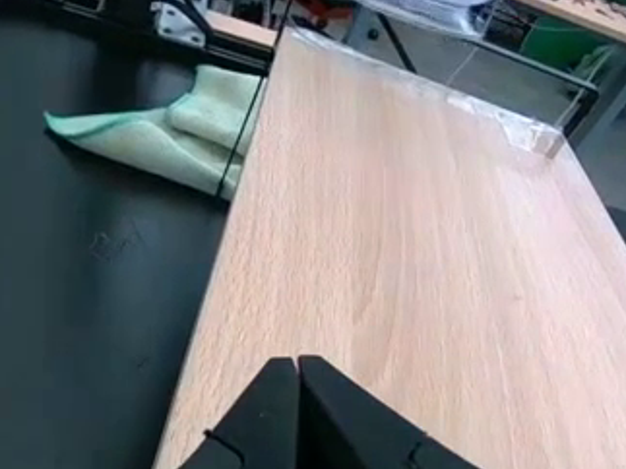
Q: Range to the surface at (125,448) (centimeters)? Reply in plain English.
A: The surface at (125,448) is at a depth of 29.4 centimeters.
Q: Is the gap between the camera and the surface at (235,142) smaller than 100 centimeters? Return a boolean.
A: True
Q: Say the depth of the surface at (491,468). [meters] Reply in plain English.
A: The depth of the surface at (491,468) is 0.180 meters.
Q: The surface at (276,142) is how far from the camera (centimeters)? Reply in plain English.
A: Seen from the camera, the surface at (276,142) lies at a depth of 28.4 centimeters.
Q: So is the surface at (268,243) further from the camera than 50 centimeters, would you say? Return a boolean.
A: False
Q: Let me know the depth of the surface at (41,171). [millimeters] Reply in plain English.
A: The depth of the surface at (41,171) is 432 millimeters.
